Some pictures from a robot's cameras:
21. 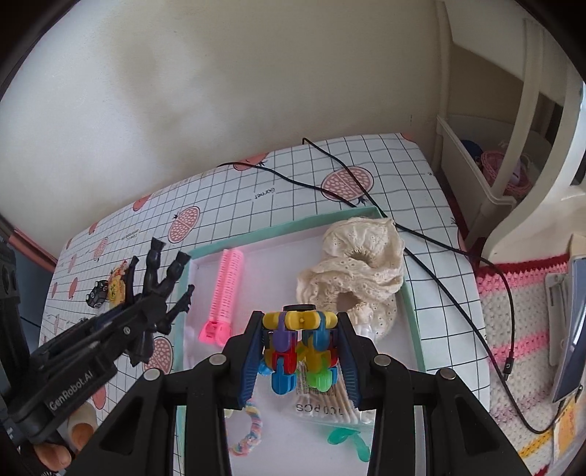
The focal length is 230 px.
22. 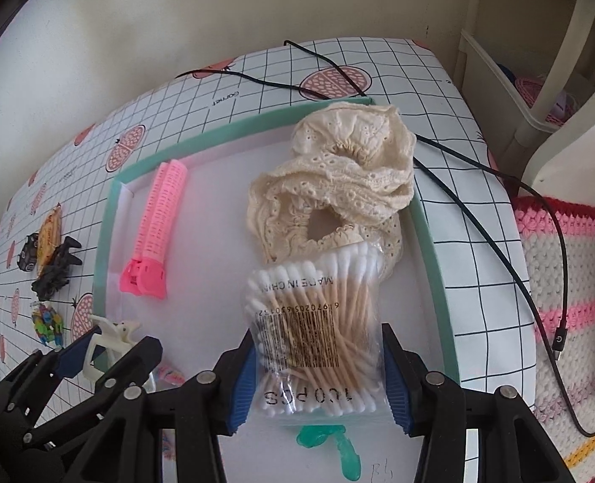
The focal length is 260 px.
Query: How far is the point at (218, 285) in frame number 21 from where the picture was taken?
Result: 22.9 cm
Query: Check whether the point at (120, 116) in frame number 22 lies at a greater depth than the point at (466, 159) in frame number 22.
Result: yes
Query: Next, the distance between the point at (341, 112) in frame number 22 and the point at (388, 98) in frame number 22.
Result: 10.0 cm
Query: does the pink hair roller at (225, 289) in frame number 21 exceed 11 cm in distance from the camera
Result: yes
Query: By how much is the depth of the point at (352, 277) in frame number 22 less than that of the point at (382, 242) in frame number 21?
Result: 7.9 cm
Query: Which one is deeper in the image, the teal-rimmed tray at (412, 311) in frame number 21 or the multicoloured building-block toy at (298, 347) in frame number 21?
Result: the teal-rimmed tray
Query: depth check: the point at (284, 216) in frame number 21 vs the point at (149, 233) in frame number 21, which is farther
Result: the point at (149, 233) in frame number 21
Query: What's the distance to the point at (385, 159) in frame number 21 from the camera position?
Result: 28.3 cm
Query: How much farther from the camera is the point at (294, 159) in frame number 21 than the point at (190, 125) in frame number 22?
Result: 9.1 cm
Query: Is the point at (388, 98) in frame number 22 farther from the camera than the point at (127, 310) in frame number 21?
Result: yes
